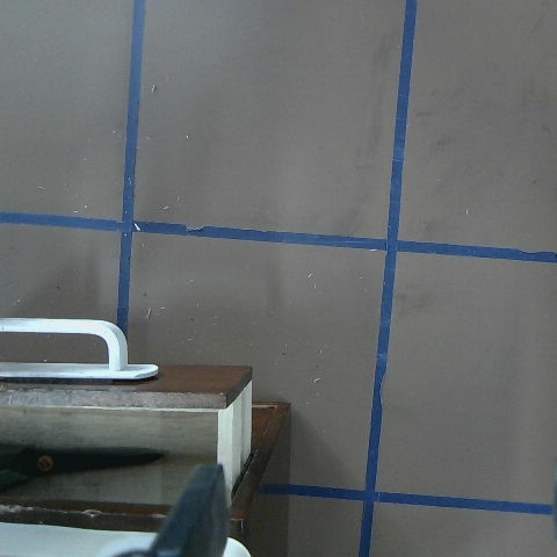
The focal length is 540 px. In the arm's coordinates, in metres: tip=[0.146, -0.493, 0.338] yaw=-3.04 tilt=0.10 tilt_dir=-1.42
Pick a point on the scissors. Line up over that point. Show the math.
Scissors: pixel (1, 467)
Spot straight below the gripper: (364, 339)
Error right in the picture ≈ -0.263 m
Error up in the picture ≈ -0.071 m
Picture right, in the arm's axes = (cos(yaw), sin(yaw)) = (cos(-3.04), sin(-3.04)) = (-0.995, -0.101)
Picture up, in the arm's axes = (-sin(yaw), cos(yaw)) = (0.101, -0.995)
Move = error right × picture right + error up × picture up = -0.263 × (-0.995, -0.101) + (-0.071) × (0.101, -0.995) = (0.255, 0.097) m
Target = tip + move = (0.146, -0.493) + (0.255, 0.097) = (0.401, -0.396) m
Length of the move = √(0.255² + 0.097²) = 0.273 m
Lined up already (within 0.02 m)? 0.273 ≥ 0.02, so no
